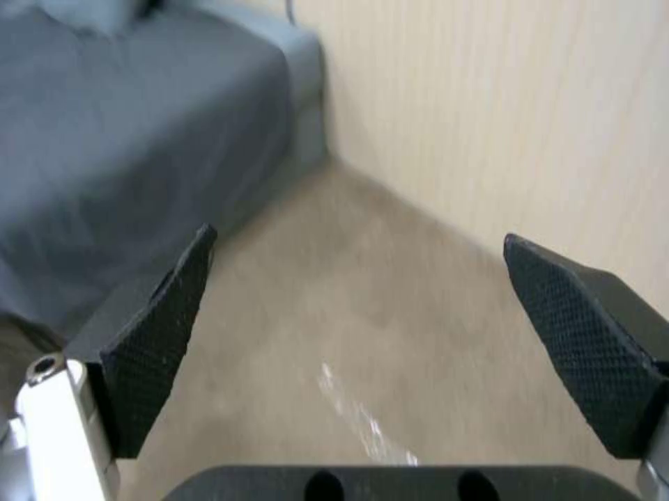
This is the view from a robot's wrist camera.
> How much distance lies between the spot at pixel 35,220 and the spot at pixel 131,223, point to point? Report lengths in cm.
13.2 centimeters
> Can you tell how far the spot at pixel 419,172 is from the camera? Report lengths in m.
0.833 meters
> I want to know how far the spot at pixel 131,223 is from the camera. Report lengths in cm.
61.5 centimeters
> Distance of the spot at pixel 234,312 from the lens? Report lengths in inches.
28.7 inches
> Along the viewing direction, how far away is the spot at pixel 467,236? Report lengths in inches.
30.0 inches
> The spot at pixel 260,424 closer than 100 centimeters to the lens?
yes
